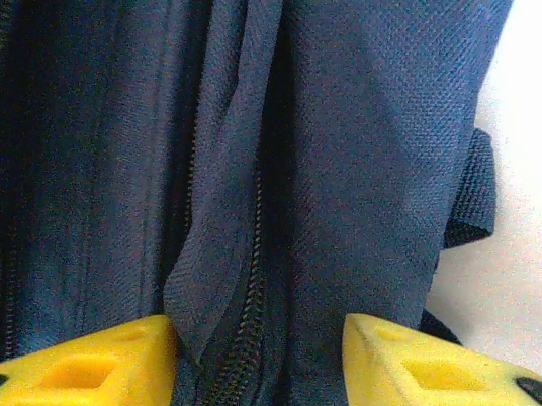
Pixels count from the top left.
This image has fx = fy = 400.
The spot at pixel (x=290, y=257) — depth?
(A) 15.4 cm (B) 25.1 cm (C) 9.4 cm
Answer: C
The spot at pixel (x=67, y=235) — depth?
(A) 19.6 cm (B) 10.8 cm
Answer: B
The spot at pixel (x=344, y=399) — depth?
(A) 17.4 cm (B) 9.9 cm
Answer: B
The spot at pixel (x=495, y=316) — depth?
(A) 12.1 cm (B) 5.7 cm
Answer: A
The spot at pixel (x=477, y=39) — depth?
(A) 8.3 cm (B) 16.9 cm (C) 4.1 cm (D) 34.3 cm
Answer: A
